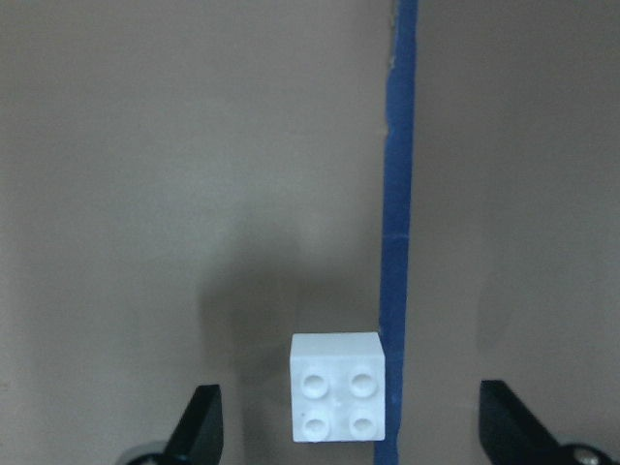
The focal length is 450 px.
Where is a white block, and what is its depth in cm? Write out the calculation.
Position in the image: (336, 367)
Edges: (336, 333), (339, 439)
Span in pixels = sqrt((339 - 336)**2 + (439 - 333)**2) = 106 px
True span ~ 3.6 cm
Depth = focal length * true span / span in pixels = 450 * 3.6 / 106 = 15.3 cm
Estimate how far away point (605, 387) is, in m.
0.17
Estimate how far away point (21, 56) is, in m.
0.15
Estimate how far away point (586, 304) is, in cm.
16.7
